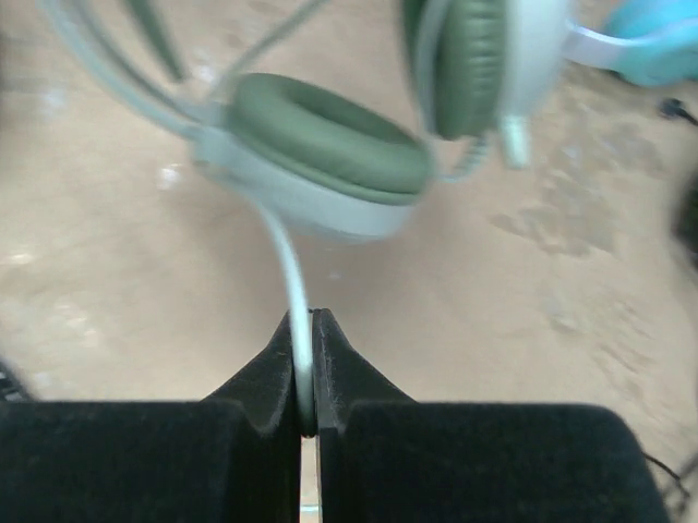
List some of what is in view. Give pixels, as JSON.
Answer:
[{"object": "thin mint-green cable", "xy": [290, 256]}]

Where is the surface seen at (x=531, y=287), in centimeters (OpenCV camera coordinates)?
(15.3, 2.2, 40.9)

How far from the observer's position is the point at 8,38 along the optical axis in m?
0.350

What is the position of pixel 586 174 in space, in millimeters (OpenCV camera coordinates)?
(206, -75, 428)

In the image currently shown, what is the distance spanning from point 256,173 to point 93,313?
0.759 feet

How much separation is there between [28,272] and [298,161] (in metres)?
0.273

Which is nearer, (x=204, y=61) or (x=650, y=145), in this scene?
(x=204, y=61)

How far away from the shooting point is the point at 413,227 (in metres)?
0.395

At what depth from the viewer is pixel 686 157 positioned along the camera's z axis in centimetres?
44.7

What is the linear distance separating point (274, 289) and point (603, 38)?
1.064 feet

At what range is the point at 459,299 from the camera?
39.7 centimetres

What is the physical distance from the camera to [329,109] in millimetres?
234

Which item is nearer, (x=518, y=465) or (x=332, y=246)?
(x=518, y=465)

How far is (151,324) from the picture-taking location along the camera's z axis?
1.152ft

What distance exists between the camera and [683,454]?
1.376 ft

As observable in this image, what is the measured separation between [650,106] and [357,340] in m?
0.340

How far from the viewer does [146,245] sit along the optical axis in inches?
14.01
